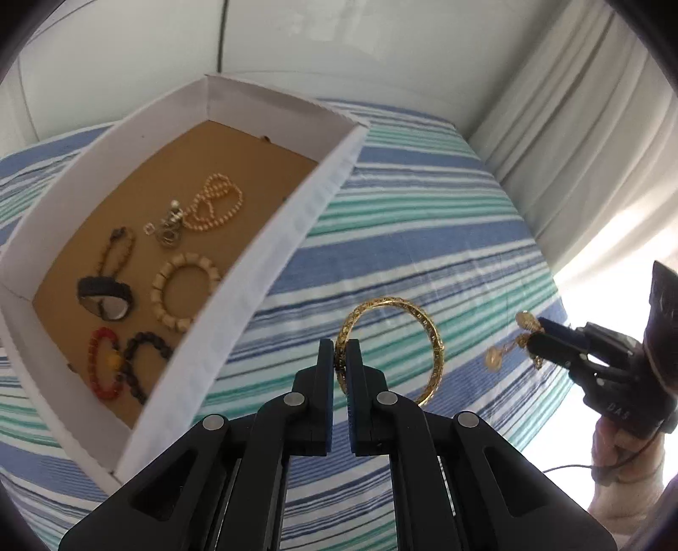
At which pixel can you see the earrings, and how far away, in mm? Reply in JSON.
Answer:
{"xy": [520, 341], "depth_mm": 173}

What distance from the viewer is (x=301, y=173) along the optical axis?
1.223ft

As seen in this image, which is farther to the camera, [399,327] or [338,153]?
[399,327]

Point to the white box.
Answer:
[271,271]

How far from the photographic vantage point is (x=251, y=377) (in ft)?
0.81

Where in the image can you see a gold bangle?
(431, 333)

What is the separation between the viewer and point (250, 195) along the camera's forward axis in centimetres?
33.1

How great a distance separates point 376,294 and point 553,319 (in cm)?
43.8

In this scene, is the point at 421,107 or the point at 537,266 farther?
the point at 421,107

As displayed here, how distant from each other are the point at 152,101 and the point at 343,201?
1.148 feet

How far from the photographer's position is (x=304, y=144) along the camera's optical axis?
382 mm

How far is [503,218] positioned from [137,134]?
72.1 cm

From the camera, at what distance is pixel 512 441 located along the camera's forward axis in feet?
0.94

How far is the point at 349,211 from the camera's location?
1.219 ft

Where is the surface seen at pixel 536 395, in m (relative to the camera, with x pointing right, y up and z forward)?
(0.356, -0.205, 0.333)

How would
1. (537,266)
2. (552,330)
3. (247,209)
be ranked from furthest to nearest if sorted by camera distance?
(537,266), (247,209), (552,330)

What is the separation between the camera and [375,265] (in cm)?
34.5

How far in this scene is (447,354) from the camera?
0.32 metres

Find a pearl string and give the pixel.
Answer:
(213, 208)

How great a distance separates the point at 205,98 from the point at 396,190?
390 mm

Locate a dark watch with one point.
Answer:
(104,299)

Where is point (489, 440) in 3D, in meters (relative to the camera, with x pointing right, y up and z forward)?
(0.043, -0.045, 0.054)
